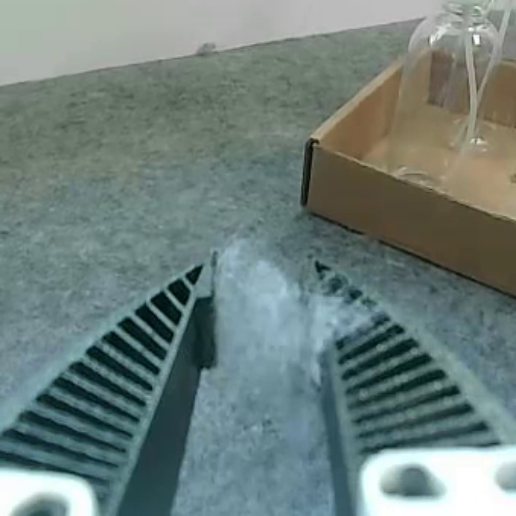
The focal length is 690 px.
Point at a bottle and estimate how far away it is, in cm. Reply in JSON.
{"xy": [439, 128], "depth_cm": 34.5}
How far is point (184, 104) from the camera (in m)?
0.433
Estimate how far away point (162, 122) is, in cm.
41.4
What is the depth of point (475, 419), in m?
0.089
